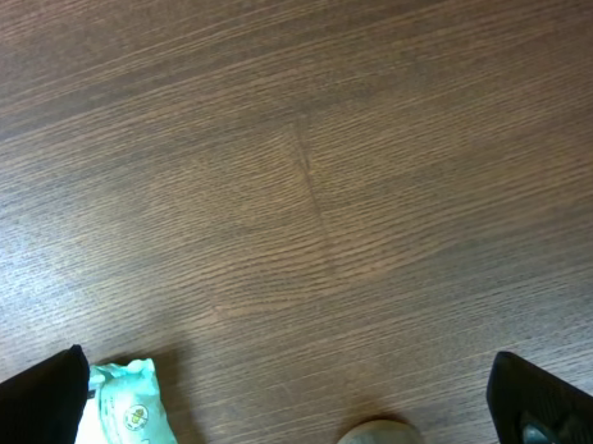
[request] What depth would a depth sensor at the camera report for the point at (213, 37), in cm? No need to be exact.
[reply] 25 cm
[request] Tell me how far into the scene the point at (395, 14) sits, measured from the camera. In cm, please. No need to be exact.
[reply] 25 cm
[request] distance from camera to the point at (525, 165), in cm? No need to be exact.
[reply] 25 cm
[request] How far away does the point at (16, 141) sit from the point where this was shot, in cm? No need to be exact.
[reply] 25 cm
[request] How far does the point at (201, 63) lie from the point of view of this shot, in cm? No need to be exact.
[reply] 25 cm
